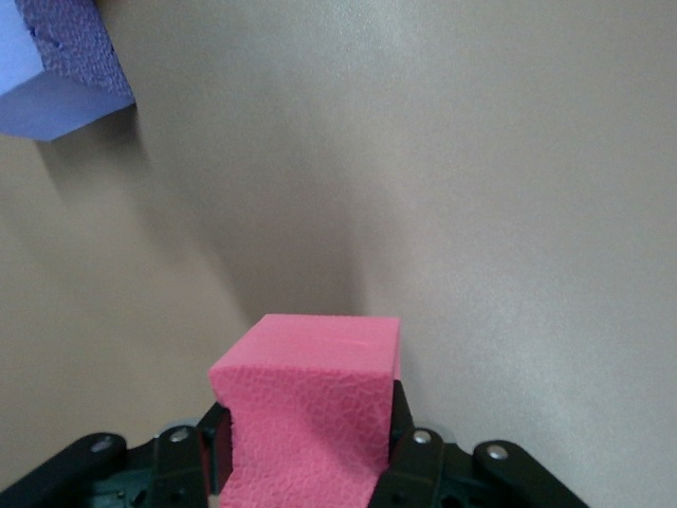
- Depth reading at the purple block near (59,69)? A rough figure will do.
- 18cm
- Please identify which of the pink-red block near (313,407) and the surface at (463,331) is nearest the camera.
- the pink-red block near (313,407)
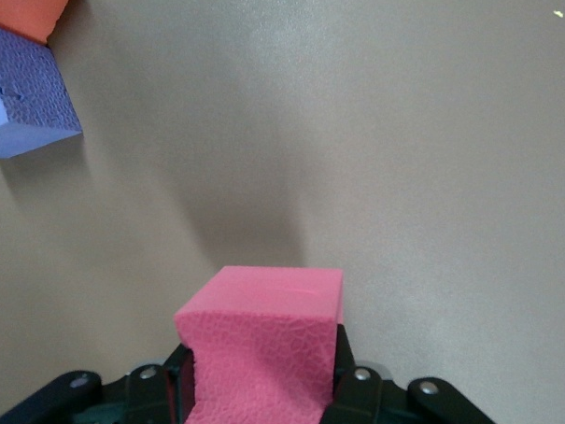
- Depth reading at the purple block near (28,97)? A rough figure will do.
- 22cm
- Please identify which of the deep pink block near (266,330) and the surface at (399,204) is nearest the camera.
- the deep pink block near (266,330)
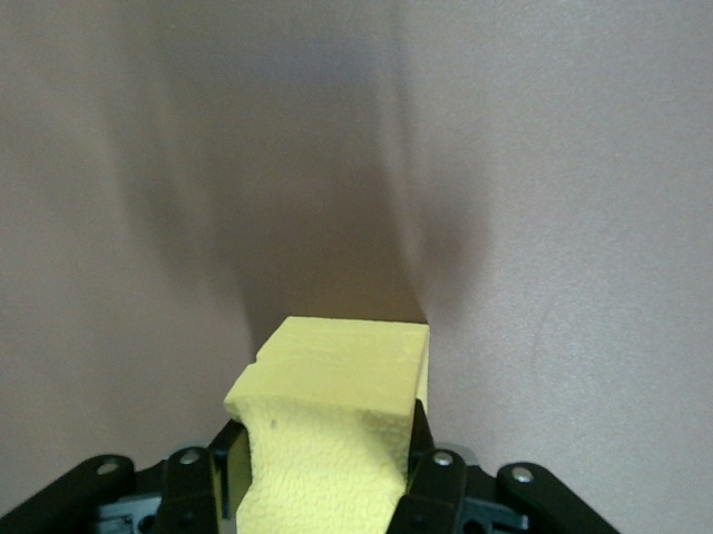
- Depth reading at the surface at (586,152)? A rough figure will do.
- 14cm
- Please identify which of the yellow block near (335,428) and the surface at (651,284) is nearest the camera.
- the yellow block near (335,428)
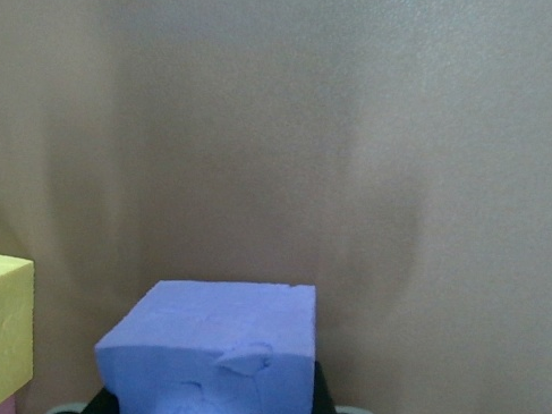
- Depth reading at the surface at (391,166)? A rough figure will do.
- 16cm
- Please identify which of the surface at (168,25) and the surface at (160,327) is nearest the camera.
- the surface at (160,327)
